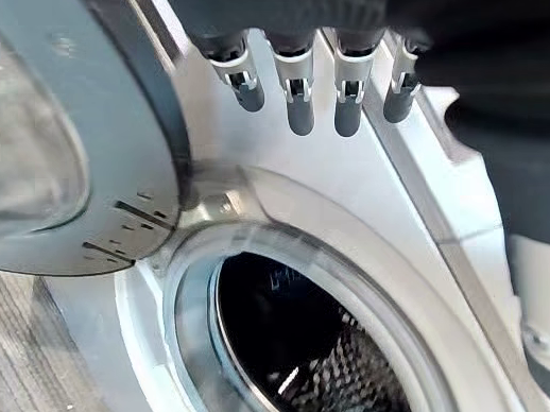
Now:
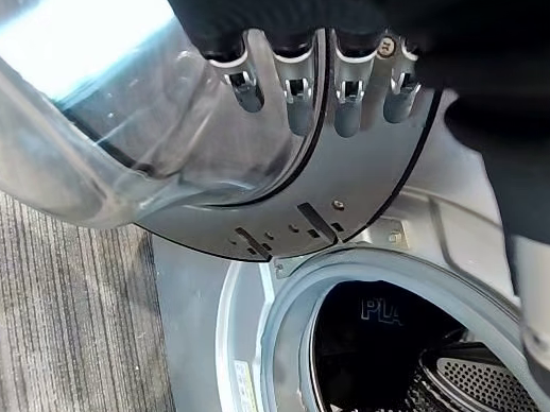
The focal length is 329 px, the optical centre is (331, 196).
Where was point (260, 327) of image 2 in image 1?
[162, 330]
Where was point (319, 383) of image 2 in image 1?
[240, 360]
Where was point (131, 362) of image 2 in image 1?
[61, 403]
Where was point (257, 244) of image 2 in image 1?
[111, 253]
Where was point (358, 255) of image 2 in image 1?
[207, 234]
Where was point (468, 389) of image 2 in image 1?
hidden
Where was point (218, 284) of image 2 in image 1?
[112, 302]
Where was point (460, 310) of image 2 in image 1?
[290, 255]
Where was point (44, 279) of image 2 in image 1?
out of view
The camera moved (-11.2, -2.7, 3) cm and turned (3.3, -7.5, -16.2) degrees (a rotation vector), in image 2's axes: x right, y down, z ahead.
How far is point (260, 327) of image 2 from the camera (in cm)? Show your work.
Match in image 1: (162, 330)
Lens distortion: small
Without the rotation = (162, 330) rotated by (-3.3, 7.5, 16.2) degrees = (179, 298)
Shift in x = 179 − 260 = -81 px
Pixels from centre = 179 − 331 = -152 px
Depth = (focal length × move right − pixels from centre × move ahead) / shift = (329 × (-11.2) − (-152) × 3) / (-81) = (-3684.8 − (-456)) / (-81) = -3228.8 / (-81) = 39.9 cm
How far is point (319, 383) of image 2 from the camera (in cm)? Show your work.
Match in image 1: (240, 360)
Lens distortion: small
Without the rotation = (240, 360) rotated by (-3.3, 7.5, 16.2) degrees = (239, 352)
Shift in x = 239 − 319 = -80 px
Pixels from centre = 239 − 331 = -92 px
Depth = (focal length × move right − pixels from centre × move ahead) / shift = (329 × (-11.2) − (-92) × 3) / (-80) = (-3684.8 − (-276)) / (-80) = -3408.8 / (-80) = 42.6 cm
